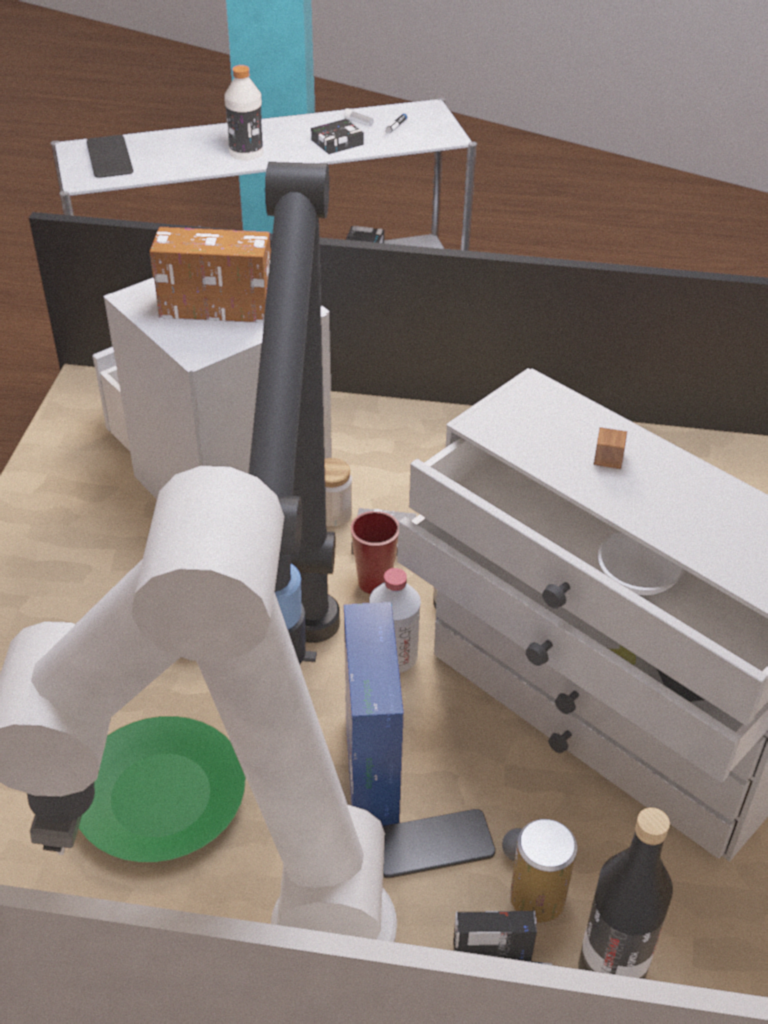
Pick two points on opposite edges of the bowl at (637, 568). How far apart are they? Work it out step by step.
True span ≈ 8.8 cm
Opposite edges: (600, 546), (669, 587)
Span in the image = √((669 − 600)² + (587 − 546)²) = 80 px
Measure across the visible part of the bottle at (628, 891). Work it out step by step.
True span ≈ 7.5 cm
Opposite edges: (597, 884), (670, 902)
Span in the image = √((670 − 597)² + (902 − 884)²) = 75 px
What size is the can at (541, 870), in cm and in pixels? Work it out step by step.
True span ≈ 11.0 cm
Opposite edges: (534, 910), (552, 820)
Span in the image = √((552 − 534)² + (910 − 820)²) = 92 px
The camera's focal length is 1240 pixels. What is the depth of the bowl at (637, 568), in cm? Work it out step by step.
Depth = focal length × true span / span in the image = 1240 × 8.8 / 80 = 136.4 cm
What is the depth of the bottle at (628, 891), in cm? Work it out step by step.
Depth = focal length × true span / span in the image = 1240 × 7.5 / 75 = 124.0 cm
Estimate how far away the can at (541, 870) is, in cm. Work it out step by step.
Depth = focal length × true span / span in the image = 1240 × 11.0 / 92 = 148.3 cm
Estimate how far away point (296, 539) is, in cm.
117.9
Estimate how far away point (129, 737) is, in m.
1.61
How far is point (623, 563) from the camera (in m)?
1.41
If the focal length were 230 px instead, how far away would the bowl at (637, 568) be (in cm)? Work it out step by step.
Depth = focal length × true span / span in the image = 230 × 8.8 / 80 = 25.3 cm
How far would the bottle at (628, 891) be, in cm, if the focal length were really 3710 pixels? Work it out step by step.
Depth = focal length × true span / span in the image = 3710 × 7.5 / 75 = 371.0 cm
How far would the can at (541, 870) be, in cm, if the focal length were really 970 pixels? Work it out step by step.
Depth = focal length × true span / span in the image = 970 × 11.0 / 92 = 116.0 cm
